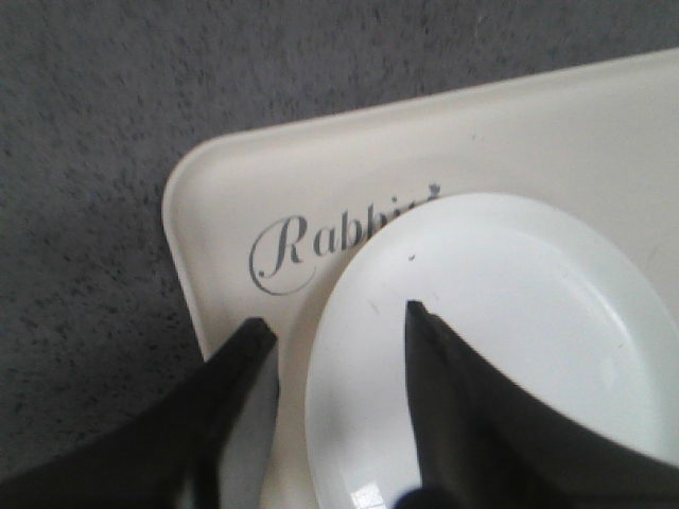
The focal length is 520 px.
Between the surface at [405, 435] and the surface at [469, 427], how far is it? No need to be exact. Answer: roughly 140 mm
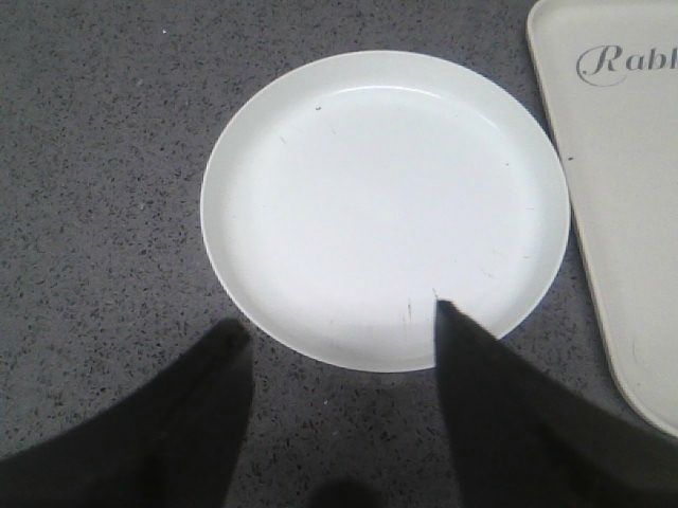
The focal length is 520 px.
Between the surface at [396, 456] and the surface at [514, 198], how far is it? No need to be exact. Answer: roughly 143 mm
